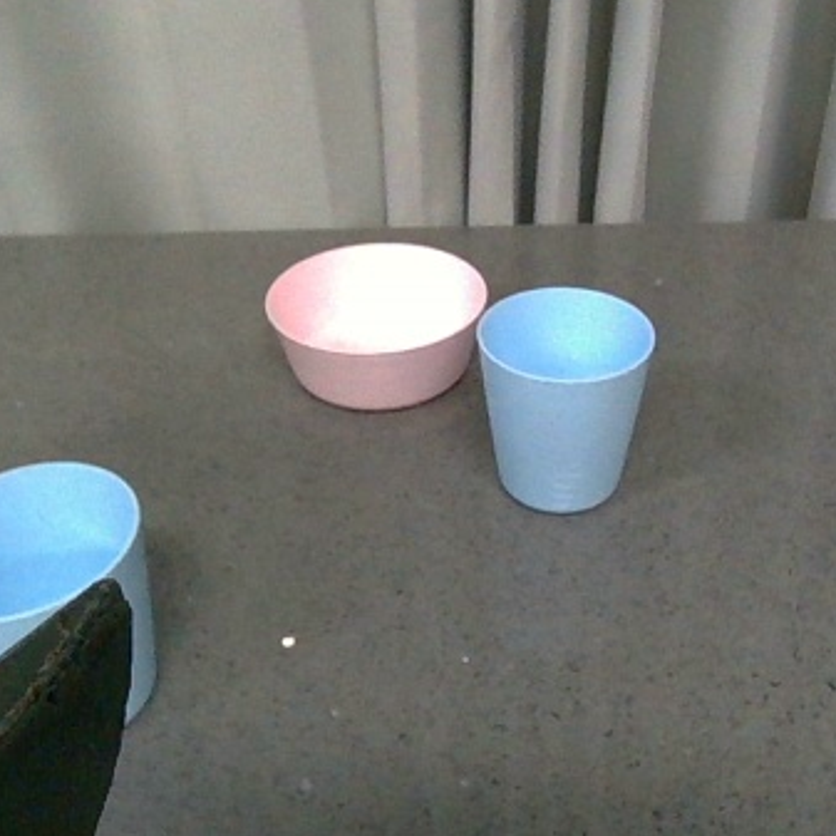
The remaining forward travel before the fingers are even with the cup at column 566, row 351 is 33.5 centimetres.
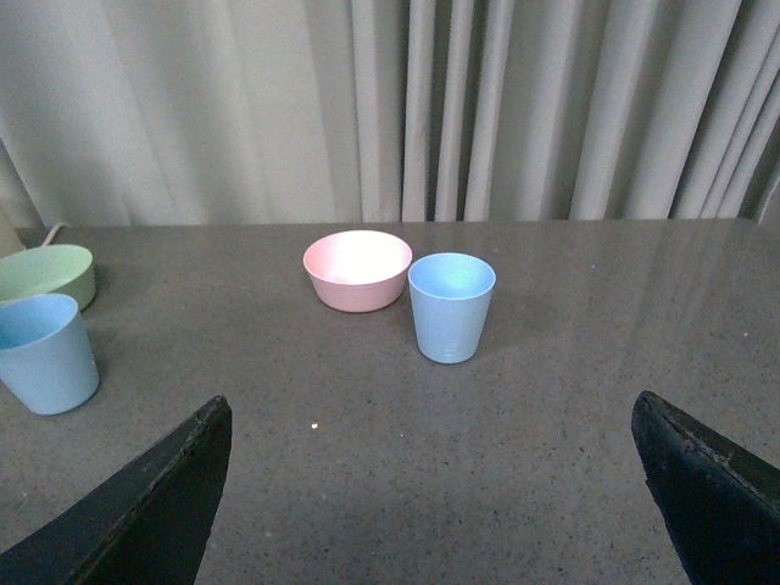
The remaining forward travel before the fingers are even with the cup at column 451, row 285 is 33.3 centimetres.
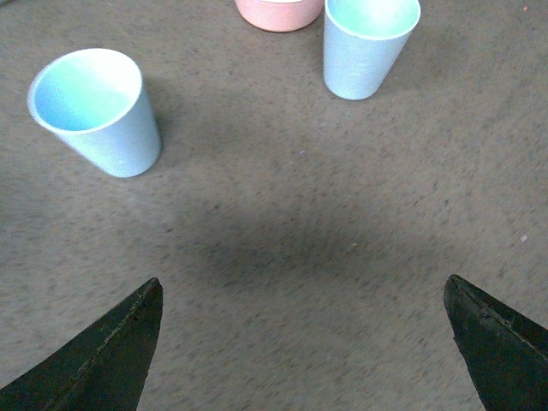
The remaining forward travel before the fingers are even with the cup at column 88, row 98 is 20.1 centimetres.
